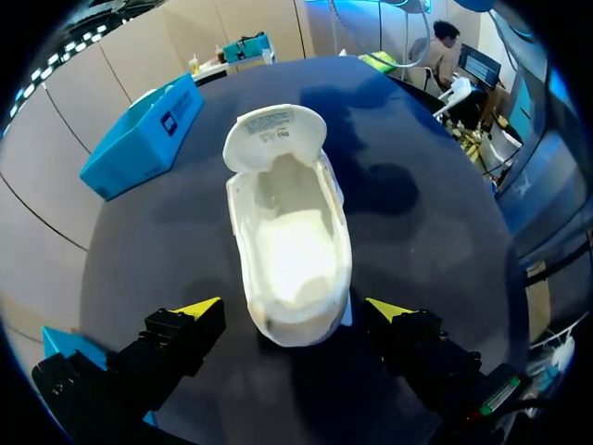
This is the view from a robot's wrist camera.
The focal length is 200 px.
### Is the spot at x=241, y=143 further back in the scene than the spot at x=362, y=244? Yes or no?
No.

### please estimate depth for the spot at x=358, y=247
About 22.6 cm from the camera.

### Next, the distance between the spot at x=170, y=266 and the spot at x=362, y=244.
Best guess: 27.5 cm.

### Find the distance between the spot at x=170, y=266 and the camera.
Depth: 25.2 cm.

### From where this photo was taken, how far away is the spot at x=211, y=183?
Depth: 31.7 cm.

